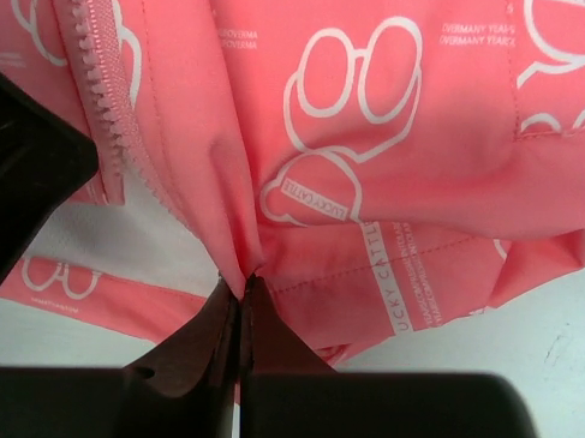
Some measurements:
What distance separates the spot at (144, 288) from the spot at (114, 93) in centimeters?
8.7 centimeters
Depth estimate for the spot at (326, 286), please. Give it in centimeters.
16.1 centimeters
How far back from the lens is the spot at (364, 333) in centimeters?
16.0 centimeters
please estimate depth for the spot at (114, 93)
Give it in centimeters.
13.0 centimeters
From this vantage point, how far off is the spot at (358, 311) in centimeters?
16.0 centimeters
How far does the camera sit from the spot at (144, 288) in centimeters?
18.8 centimeters
